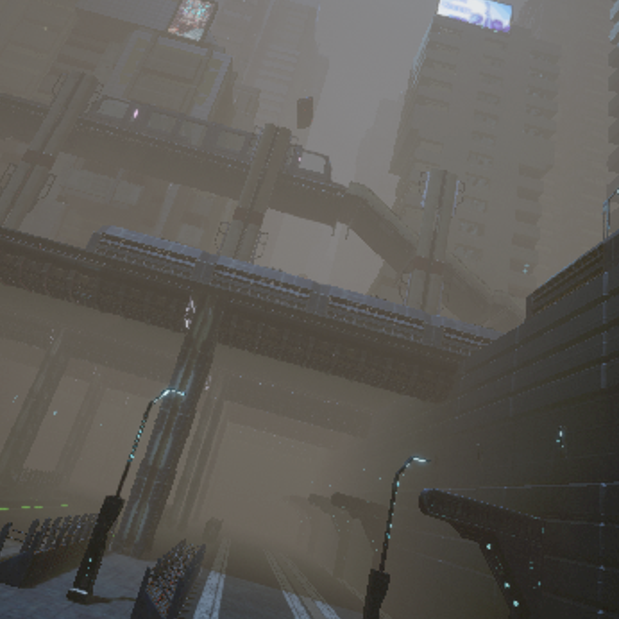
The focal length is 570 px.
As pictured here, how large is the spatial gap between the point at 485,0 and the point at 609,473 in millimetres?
73141

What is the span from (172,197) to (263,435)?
37761mm

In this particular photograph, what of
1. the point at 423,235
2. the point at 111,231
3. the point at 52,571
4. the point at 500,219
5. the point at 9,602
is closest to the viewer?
the point at 9,602

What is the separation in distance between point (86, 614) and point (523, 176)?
201 ft

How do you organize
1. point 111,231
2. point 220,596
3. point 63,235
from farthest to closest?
point 63,235
point 111,231
point 220,596

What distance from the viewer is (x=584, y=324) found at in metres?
18.0

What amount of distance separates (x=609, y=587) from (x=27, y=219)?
5885 centimetres

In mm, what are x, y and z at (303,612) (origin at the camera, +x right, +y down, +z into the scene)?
(-268, 11676, 24673)

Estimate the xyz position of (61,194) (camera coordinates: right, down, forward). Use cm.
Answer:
(-2505, -1191, 5645)

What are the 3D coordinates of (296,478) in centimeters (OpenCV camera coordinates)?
(-193, 2273, 8424)

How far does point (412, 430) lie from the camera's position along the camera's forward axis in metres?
35.4

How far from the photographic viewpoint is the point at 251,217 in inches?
1658

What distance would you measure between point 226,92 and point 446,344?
48092mm

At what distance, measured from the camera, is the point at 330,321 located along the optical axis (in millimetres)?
28889

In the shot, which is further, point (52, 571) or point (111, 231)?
point (111, 231)

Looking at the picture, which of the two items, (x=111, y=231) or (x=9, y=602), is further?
(x=111, y=231)

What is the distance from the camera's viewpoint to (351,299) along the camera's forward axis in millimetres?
29556

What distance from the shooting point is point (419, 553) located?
2906 cm

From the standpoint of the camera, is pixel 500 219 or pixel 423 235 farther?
pixel 500 219

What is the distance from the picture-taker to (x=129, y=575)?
2185 cm

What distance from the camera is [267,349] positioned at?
29.9 metres

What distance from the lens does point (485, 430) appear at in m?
24.6

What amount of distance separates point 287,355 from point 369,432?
2090 cm
